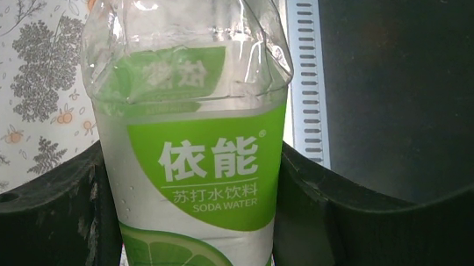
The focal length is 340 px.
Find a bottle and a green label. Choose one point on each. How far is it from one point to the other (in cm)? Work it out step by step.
Bottle: pixel (187, 61), depth ≈ 8.3 cm
Green label: pixel (216, 165), depth ≈ 9.0 cm
Gap in the image plane ≈ 2.8 cm
Depth gap = 9.0 - 8.3 = 0.7 cm
Distance = sqrt(gap in the image plane^2 + depth gap^2) = sqrt(2.8^2 + 0.7^2) = 2.9 cm
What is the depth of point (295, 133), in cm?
39.0
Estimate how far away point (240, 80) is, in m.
0.09
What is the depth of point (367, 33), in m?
0.42
